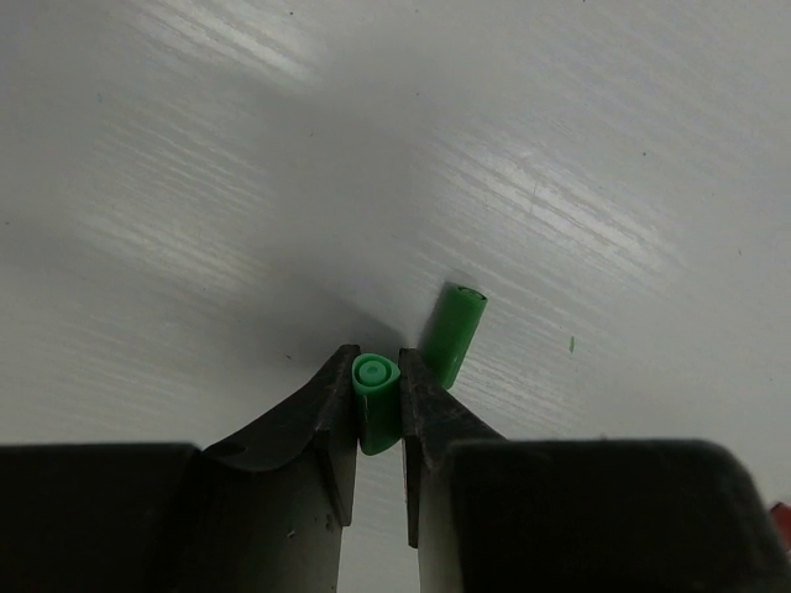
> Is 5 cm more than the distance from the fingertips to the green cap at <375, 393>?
Yes
